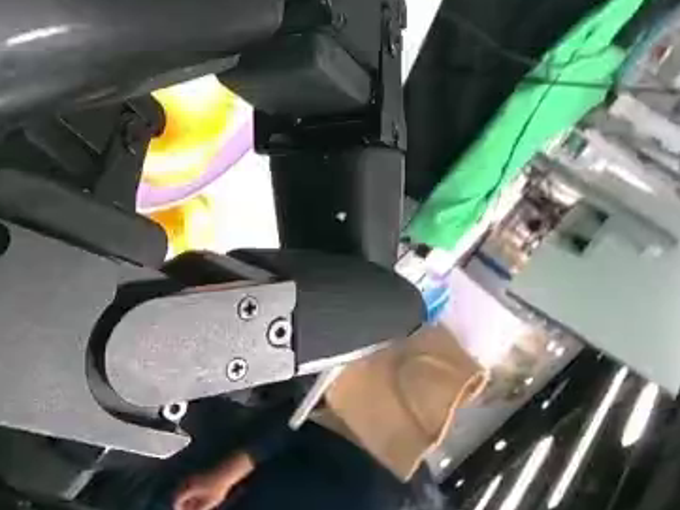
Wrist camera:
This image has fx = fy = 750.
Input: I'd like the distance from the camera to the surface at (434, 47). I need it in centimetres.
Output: 91 centimetres
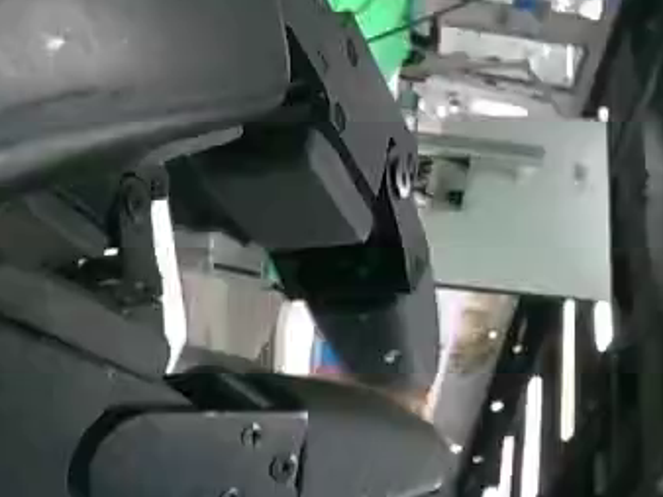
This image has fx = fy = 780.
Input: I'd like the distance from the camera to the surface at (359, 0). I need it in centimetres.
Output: 97 centimetres
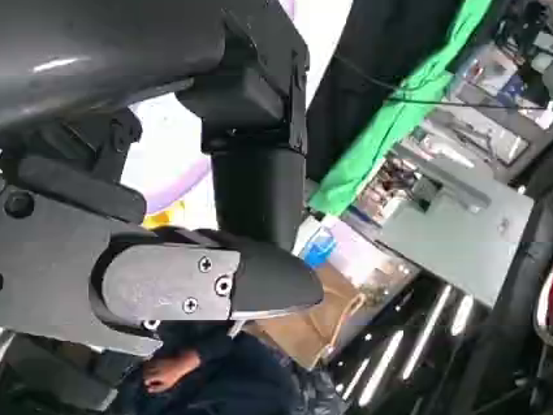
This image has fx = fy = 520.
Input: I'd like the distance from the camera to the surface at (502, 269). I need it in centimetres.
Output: 149 centimetres
